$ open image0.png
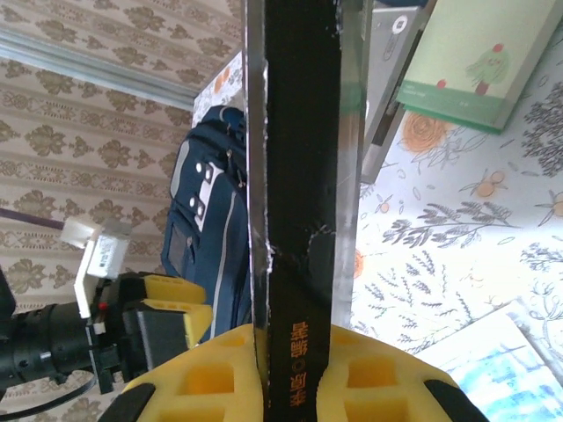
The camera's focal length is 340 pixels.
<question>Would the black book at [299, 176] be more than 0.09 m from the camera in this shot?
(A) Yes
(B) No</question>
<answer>(B)</answer>
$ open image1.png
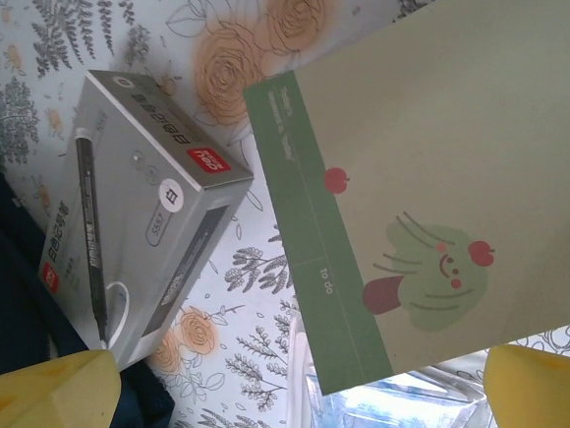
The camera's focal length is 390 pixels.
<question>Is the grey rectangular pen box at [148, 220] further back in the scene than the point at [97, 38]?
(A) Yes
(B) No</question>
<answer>(B)</answer>
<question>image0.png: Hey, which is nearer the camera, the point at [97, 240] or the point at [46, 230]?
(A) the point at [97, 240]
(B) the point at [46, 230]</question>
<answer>(A)</answer>
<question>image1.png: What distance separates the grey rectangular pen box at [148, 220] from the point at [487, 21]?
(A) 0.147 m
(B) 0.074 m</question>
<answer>(A)</answer>
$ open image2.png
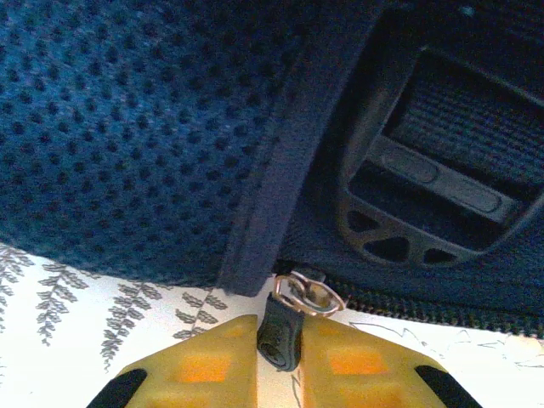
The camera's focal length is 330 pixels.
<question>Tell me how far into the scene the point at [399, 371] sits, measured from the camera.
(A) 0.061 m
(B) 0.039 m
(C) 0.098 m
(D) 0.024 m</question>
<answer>(A)</answer>
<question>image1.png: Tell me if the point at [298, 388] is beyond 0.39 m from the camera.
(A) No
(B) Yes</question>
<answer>(A)</answer>
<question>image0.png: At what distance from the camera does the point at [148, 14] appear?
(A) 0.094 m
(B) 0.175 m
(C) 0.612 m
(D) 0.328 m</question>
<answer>(C)</answer>
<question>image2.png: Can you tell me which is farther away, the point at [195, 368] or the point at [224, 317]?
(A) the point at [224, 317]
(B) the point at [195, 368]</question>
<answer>(A)</answer>
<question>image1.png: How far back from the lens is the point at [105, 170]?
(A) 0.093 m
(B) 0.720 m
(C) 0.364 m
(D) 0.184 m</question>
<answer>(D)</answer>
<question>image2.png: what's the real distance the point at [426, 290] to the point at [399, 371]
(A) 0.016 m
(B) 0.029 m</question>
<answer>(A)</answer>
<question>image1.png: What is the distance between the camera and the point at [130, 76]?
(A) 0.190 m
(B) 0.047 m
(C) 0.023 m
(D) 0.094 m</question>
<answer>(A)</answer>
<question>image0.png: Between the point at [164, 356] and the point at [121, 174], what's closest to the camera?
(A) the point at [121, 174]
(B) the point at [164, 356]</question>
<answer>(B)</answer>
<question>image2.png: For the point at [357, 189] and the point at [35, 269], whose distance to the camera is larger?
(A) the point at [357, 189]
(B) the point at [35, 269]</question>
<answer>(B)</answer>
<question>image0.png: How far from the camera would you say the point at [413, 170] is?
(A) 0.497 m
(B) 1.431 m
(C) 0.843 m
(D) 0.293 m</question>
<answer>(D)</answer>
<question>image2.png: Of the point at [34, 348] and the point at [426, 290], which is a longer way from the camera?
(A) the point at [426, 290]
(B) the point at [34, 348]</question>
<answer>(B)</answer>
